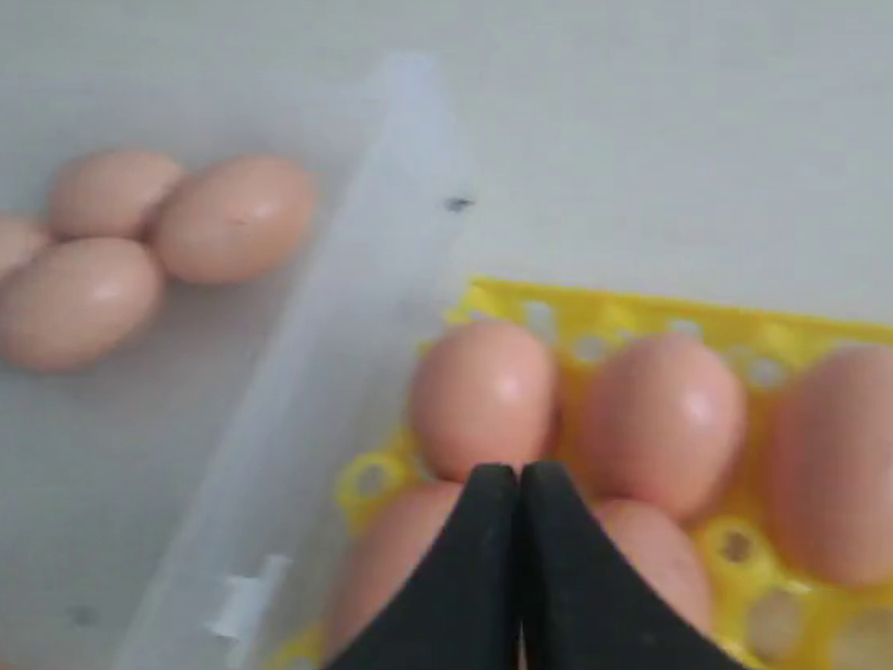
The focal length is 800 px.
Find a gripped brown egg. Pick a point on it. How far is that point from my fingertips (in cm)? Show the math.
Where the fingertips would meet: pixel (517, 523), depth ≈ 12.0 cm
Gripped brown egg: pixel (482, 392), depth ≈ 19.9 cm
Ahead = object depth - fingertip depth = 19.9 - 12.0 = 7.9 cm
Right of the fingertips ≈ -0.8 cm
Down from the fingertips ≈ -1.0 cm
Straight-line distance = √(ahead² + right² + down²) = √(7.9² + (-0.8)² + (-1.0)²) = 8.0 cm
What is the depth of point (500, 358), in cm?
20.0
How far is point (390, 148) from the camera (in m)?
0.26
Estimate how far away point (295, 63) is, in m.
0.38
